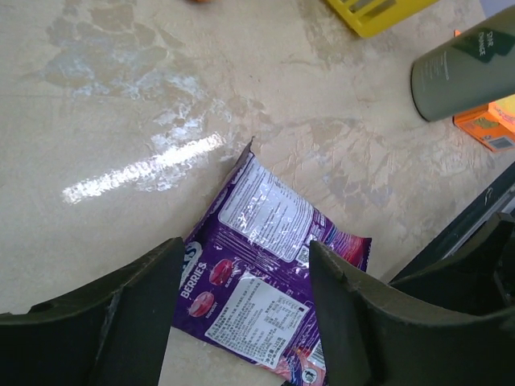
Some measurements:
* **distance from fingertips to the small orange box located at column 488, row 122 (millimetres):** 395
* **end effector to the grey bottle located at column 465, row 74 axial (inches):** 8.7
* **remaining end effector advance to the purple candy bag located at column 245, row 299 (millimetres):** 6
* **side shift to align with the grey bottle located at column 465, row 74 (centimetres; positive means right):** 21.6
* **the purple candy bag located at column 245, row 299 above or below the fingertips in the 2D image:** below
